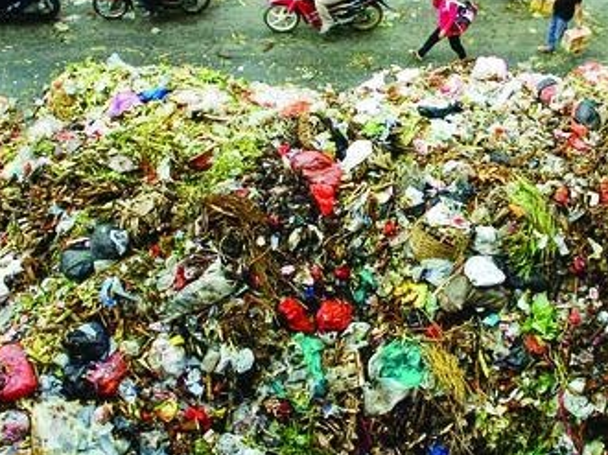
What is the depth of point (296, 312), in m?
7.12
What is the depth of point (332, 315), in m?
7.16
